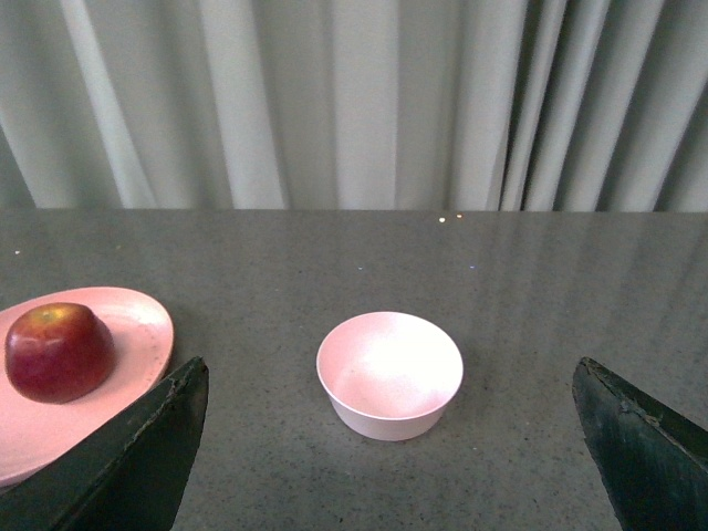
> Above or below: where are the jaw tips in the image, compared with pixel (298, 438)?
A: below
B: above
B: above
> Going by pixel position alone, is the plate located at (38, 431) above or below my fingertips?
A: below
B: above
A: below
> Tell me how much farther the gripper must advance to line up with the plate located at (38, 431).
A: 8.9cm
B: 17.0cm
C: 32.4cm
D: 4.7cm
B: 17.0cm
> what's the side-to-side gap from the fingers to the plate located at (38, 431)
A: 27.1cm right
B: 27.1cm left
B: 27.1cm left
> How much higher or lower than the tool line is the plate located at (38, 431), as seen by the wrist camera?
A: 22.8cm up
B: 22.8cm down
B: 22.8cm down
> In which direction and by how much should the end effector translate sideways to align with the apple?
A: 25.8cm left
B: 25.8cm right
A: 25.8cm left
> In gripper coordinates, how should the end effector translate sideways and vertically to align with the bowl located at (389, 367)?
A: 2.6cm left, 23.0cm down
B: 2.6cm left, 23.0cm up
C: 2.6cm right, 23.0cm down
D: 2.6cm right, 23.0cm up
C: 2.6cm right, 23.0cm down
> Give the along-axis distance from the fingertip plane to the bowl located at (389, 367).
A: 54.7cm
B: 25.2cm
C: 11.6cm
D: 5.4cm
B: 25.2cm
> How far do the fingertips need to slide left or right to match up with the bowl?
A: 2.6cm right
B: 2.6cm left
A: 2.6cm right
